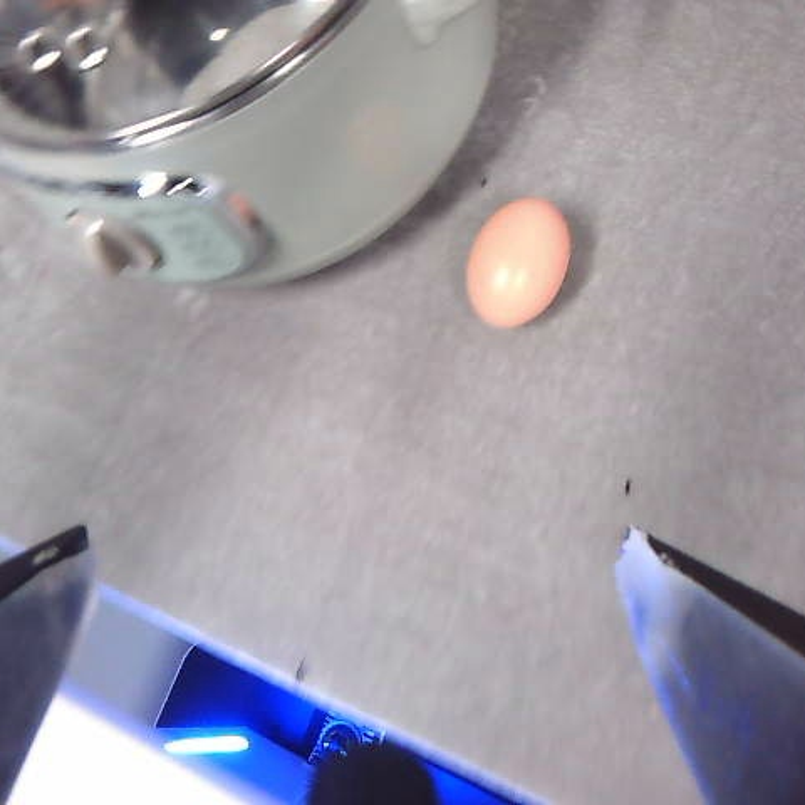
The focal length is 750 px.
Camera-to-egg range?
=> 12.7 inches.
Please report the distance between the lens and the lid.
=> 11.1 inches.
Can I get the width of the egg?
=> 1.7 inches.
